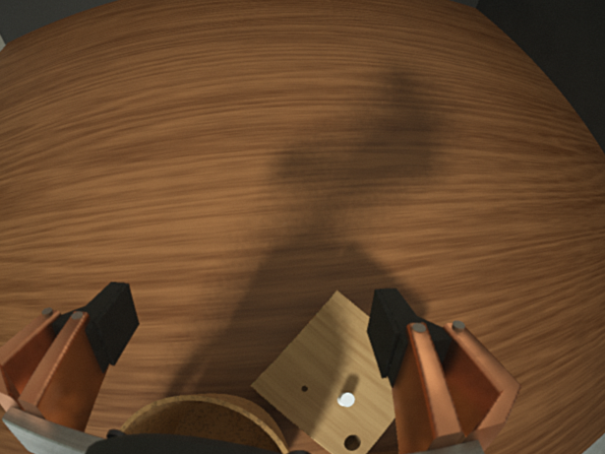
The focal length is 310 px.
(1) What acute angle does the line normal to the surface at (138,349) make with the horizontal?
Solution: approximately 90°
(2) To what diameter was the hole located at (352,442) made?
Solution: approximately 12 millimeters
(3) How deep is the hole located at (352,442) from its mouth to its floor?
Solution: approximately 18 millimeters
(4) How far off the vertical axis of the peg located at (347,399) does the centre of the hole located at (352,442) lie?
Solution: approximately 31 millimeters
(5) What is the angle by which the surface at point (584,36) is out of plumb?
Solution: approximately 0°
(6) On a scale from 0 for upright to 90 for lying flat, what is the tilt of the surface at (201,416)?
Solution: approximately 90°
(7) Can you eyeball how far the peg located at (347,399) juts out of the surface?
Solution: approximately 10 millimeters
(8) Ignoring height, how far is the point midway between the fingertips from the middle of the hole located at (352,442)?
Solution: approximately 95 millimeters
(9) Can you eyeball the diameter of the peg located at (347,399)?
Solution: approximately 9 millimeters
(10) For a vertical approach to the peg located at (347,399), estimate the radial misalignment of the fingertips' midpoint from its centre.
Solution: approximately 70 millimeters
